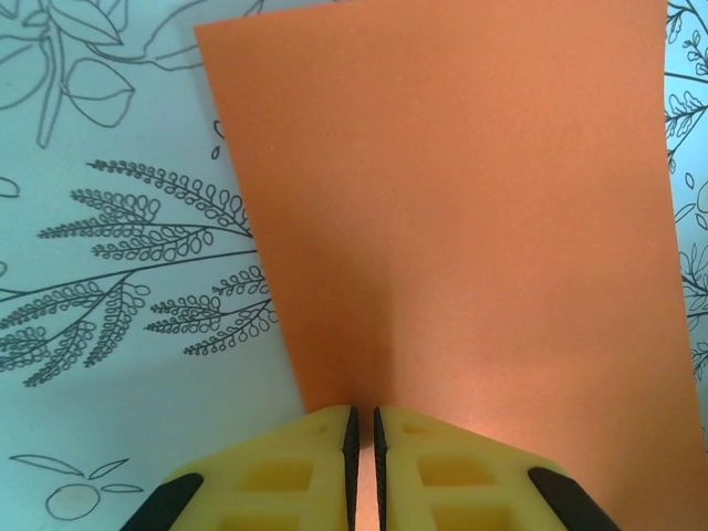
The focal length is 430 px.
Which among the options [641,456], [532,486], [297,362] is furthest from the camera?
[641,456]

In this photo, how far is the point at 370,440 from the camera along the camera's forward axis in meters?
0.095

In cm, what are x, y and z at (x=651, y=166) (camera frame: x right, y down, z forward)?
(7.0, -2.4, 10.1)

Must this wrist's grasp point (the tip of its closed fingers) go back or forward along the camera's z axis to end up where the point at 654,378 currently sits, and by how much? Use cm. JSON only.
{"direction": "forward", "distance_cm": 2.2}

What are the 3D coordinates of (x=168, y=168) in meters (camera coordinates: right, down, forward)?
(-0.031, -0.016, 0.071)

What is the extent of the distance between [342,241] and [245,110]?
0.095 feet

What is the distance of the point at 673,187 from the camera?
106mm

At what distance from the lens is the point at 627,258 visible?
0.344 feet

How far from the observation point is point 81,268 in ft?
0.232

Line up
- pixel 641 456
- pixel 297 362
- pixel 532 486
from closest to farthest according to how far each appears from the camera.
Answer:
pixel 532 486 → pixel 297 362 → pixel 641 456

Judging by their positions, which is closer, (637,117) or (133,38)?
(133,38)

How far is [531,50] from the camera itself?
0.085 meters

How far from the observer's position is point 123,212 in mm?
71

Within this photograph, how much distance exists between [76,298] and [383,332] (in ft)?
0.185

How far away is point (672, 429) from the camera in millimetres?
122

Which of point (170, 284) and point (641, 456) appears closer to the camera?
point (170, 284)

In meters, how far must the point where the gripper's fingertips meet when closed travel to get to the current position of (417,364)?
0.017

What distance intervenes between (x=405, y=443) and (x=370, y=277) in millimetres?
31

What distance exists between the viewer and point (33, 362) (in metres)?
0.072

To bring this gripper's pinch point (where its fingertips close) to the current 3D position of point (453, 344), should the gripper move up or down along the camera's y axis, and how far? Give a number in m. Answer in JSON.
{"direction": "up", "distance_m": 0.017}

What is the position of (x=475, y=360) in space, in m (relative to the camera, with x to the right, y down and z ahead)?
(0.027, 0.021, 0.098)

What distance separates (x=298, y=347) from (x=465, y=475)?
3.8 cm

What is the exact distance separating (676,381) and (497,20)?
0.350 feet

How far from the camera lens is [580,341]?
10.6cm

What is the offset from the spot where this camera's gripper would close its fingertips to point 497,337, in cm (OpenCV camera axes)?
(3.0, -1.8, 0.5)

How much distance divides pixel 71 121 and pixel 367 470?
3.45 inches
